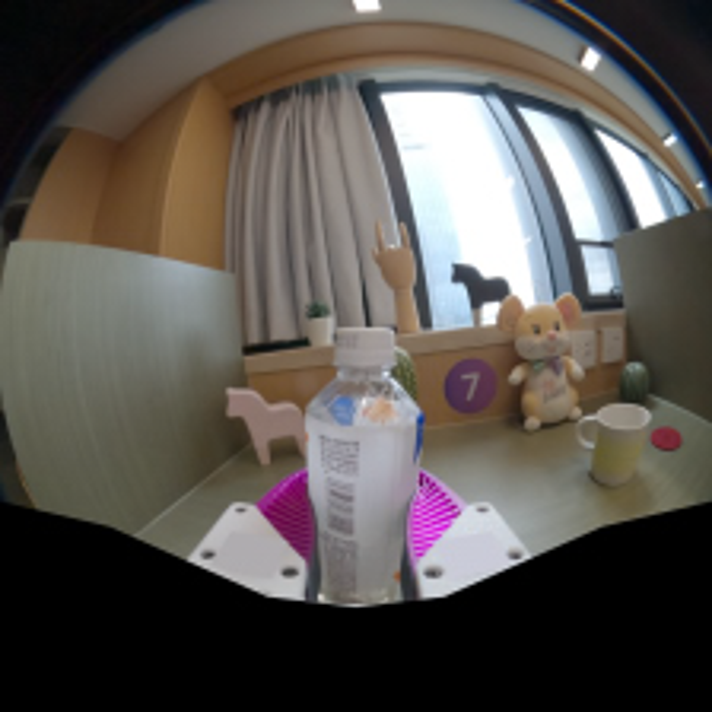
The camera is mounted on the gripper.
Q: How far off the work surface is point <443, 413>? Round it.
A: 3 cm
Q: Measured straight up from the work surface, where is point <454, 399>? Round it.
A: 6 cm
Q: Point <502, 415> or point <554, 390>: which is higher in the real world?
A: point <554, 390>
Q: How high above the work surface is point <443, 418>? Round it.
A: 2 cm
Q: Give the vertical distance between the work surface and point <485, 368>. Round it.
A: 11 cm
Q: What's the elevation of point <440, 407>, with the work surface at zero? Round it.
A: 4 cm
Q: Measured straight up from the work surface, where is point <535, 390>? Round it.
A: 7 cm
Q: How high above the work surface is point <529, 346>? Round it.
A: 16 cm
